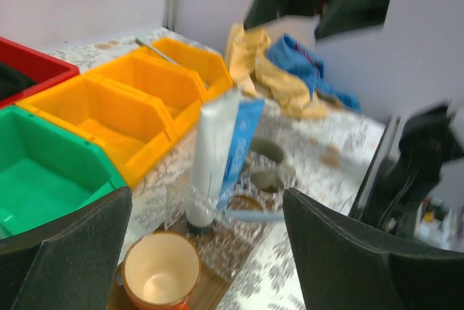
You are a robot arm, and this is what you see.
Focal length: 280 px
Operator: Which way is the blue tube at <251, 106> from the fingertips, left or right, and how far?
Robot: Right: 38 mm
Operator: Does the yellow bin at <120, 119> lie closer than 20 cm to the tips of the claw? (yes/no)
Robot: No
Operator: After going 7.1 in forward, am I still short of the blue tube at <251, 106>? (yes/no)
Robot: No
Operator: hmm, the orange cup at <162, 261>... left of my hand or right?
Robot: Left
